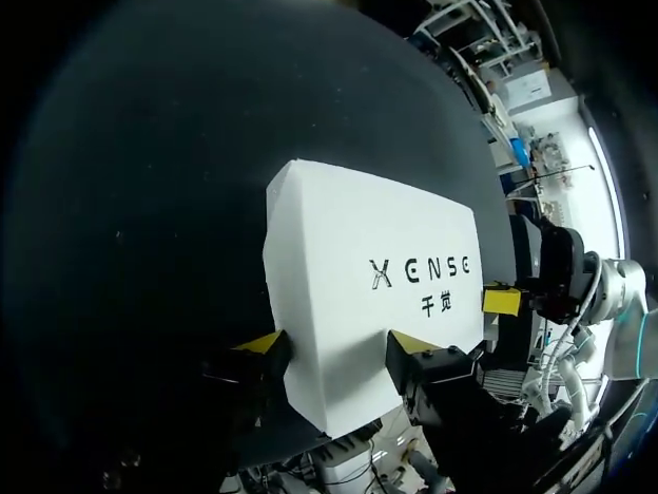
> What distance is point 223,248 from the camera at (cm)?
11.5 centimetres
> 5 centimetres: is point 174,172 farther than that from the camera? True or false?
true
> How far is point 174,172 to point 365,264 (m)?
0.124 metres
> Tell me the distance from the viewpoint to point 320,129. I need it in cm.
16.3 centimetres
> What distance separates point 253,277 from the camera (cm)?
12.2 centimetres
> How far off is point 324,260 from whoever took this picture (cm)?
10.3 centimetres
